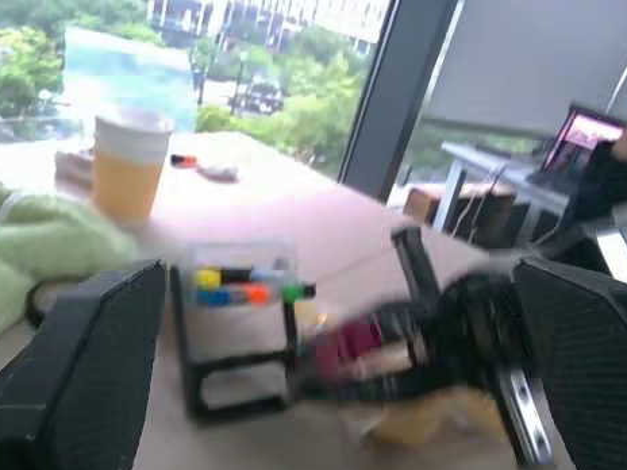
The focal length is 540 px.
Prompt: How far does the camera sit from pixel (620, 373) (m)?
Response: 0.07 m

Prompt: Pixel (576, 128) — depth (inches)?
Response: 54 in

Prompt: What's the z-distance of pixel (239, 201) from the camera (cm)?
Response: 63 cm

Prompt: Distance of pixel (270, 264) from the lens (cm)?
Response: 35 cm

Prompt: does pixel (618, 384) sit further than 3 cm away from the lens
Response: Yes

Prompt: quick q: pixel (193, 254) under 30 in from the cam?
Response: Yes

